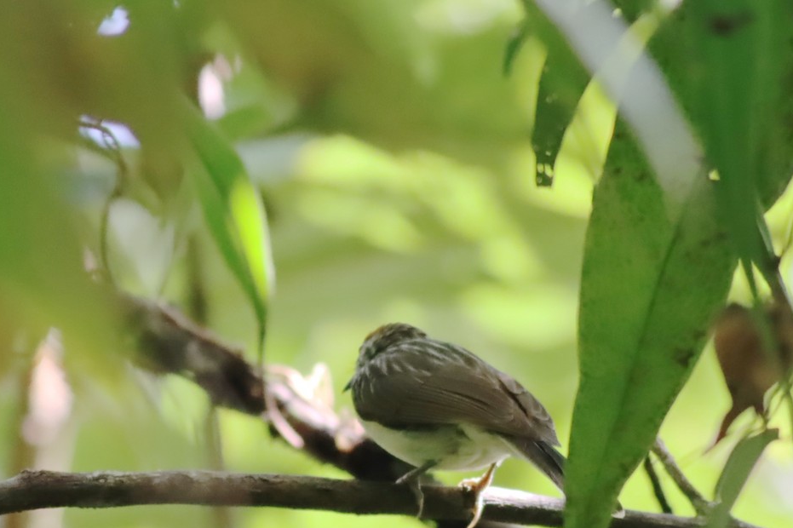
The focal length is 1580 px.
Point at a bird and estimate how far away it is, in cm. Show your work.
Location: (447, 411)
Endpoints: (358, 362), (562, 473)
Span in the image = √((562 - 358)² + (473 - 362)²) = 232 px
Real span ≈ 9.0 cm
Distance from the camera = focal length · real span / span in the image = 1580 · 9.0 / 232 = 61.3 cm
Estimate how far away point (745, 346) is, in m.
0.440
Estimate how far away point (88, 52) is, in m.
0.313
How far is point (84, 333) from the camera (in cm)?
28.2
